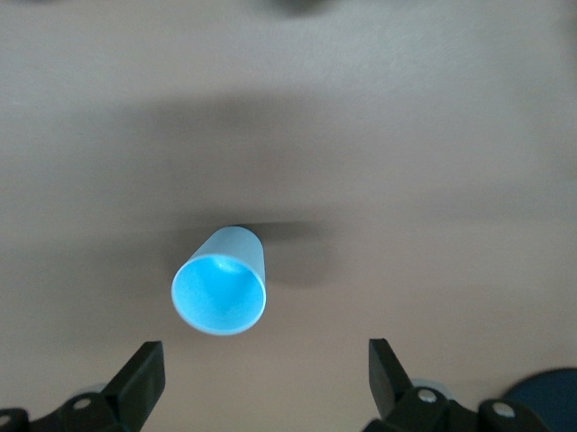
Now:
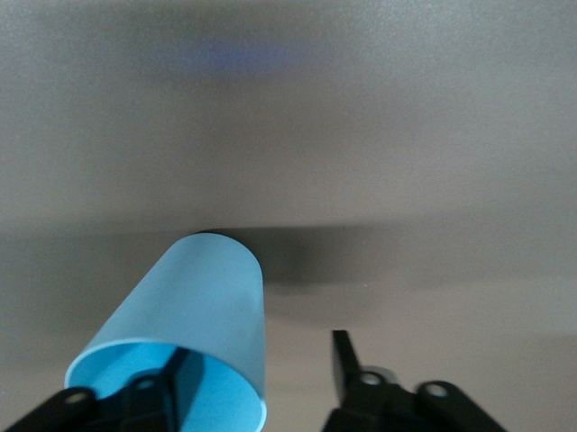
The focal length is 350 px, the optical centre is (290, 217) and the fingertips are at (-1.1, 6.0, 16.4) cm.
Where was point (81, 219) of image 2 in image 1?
[164, 220]
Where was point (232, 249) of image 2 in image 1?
[247, 232]
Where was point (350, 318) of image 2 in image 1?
[317, 281]
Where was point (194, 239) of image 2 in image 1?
[226, 229]
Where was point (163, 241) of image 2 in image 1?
[208, 232]
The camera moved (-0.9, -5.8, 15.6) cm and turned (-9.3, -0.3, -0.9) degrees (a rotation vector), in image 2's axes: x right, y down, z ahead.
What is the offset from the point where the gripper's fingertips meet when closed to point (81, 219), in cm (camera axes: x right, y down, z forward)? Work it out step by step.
Match in image 1: (164, 220)
Lens distortion: small
With the camera's turn undone = (164, 220) rotated by (9.3, 0.3, 0.9) degrees = (165, 161)
Shift in x = 165 - 81 = 84 px
Pixels from centre = 165 - 290 = -125 px
Depth = (focal length * move right - pixels from centre * move ahead) / shift = (350 * (-0.9) - (-125) * 15.6) / 84 = (-315 - (-1950)) / 84 = 1635 / 84 = 19.5 cm
Right of the camera ~ -11.8 cm
Down from the camera ~ 0.1 cm
Offset = (right, down, depth) - fingertips = (-11.8, 0.1, 19.5) - (-1.1, 6.0, 16.4) = (-10.7, -5.9, 3.1) cm
If I closed now, would that point be between the fingertips? no
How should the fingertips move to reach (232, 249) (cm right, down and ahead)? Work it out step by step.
Match in image 1: (247, 232)
Lens distortion: small
With the camera's turn undone = (247, 232) rotated by (9.3, 0.3, 0.9) degrees = (249, 174)
Shift in y = 174 - 249 = -75 px
Pixels from centre = 174 - 217 = -43 px
Depth = (focal length * move down - pixels from centre * move ahead) / shift = (350 * (-5.8) - (-43) * 15.6) / (-75) = (-2030 - (-670.8)) / (-75) = -1359.2 / (-75) = 18.1 cm
Right of the camera = (x - centre x) * depth / focal length = (232 - 290) * 18.1 / 350 = -3.0 cm
Down from the camera = (y - centre y) * depth / focal length = (249 - 217) * 18.1 / 350 = 1.7 cm
Offset = (right, down, depth) - fingertips = (-3.0, 1.7, 18.1) - (-1.1, 6.0, 16.4) = (-1.9, -4.3, 1.7) cm
If I closed now, would that point be between the fingertips? no
